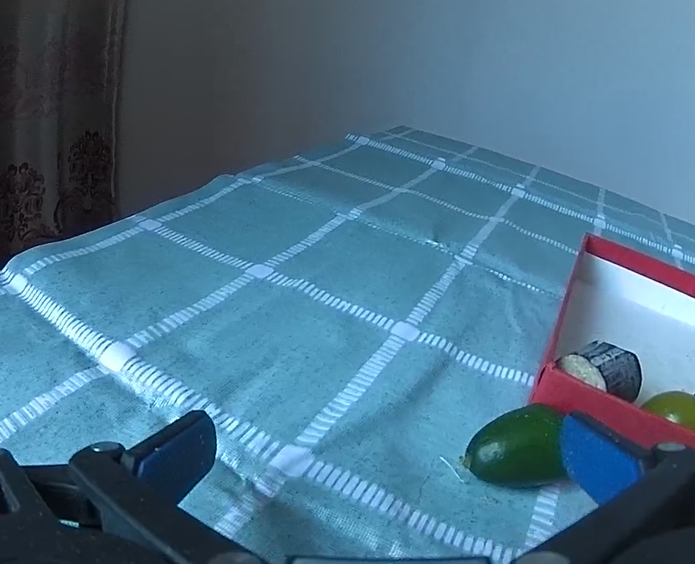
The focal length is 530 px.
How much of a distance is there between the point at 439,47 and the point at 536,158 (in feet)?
0.800

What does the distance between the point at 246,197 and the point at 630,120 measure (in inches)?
26.93

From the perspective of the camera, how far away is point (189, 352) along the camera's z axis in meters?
0.219

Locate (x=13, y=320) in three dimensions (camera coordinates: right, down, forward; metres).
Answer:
(-0.160, 0.018, 0.213)

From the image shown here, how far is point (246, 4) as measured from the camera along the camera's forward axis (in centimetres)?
80.8

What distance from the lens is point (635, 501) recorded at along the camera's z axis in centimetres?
7.0

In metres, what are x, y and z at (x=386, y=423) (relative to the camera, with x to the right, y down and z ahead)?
(0.015, 0.056, 0.202)

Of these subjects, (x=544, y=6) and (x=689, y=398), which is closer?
(x=689, y=398)

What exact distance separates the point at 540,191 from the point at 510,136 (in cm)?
33.9

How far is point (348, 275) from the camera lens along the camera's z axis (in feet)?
0.993

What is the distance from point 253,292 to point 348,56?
66.8 cm

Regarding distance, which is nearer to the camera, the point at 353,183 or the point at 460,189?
the point at 353,183

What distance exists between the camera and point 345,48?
815mm

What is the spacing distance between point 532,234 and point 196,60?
28.24 inches

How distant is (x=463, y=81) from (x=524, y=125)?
123 millimetres

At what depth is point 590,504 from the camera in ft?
0.570

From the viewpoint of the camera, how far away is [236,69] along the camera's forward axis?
861mm

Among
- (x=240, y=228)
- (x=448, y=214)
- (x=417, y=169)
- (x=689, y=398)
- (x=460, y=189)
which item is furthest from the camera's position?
(x=417, y=169)

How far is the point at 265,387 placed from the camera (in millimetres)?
209

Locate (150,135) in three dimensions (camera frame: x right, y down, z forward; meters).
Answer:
(-0.383, -0.281, 0.938)

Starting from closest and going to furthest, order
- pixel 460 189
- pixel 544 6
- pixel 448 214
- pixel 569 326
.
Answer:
1. pixel 569 326
2. pixel 448 214
3. pixel 460 189
4. pixel 544 6

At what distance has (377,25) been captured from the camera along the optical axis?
78.8 cm

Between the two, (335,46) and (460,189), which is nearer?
(460,189)
